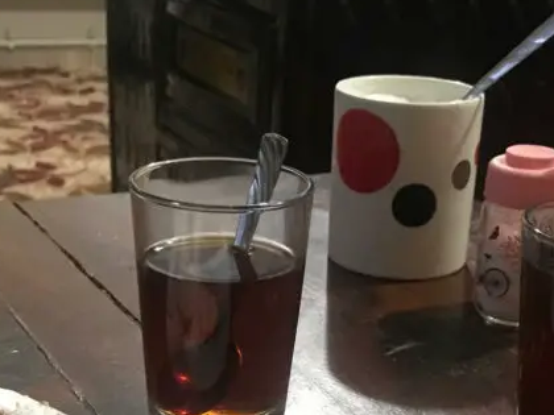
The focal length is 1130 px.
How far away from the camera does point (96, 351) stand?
0.67 m

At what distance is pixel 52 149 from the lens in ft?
9.23

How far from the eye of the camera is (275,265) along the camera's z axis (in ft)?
1.86

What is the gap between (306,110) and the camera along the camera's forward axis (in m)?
1.41

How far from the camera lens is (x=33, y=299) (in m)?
0.74

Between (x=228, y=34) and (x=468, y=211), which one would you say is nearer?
(x=468, y=211)

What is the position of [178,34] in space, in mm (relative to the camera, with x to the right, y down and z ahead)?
(-150, -264, 1765)

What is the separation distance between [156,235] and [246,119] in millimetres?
983

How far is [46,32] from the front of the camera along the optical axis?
3.90 m

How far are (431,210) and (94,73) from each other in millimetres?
3156

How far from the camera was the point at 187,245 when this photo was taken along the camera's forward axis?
1.86 feet

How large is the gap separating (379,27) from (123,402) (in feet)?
2.93

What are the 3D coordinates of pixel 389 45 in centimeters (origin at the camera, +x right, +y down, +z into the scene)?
(14, -20, 142)

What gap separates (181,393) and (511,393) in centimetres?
19

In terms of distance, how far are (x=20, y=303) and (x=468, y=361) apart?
288 mm

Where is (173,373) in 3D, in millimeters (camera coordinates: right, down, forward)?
(-52, 83, 565)

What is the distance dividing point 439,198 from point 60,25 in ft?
10.9

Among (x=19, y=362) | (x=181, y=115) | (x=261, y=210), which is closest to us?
(x=261, y=210)

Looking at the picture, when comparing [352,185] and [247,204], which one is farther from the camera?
[352,185]

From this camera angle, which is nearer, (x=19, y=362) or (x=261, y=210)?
(x=261, y=210)

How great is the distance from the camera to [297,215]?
1.86 feet

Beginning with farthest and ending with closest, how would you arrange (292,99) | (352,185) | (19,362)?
(292,99), (352,185), (19,362)

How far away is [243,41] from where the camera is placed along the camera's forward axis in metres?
1.51
